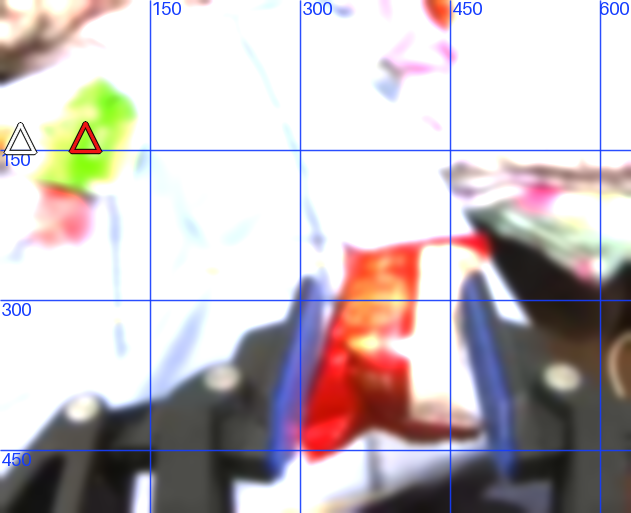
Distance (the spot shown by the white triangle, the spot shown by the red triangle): 0.060 meters
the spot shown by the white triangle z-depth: 0.300 meters
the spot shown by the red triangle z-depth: 0.303 meters
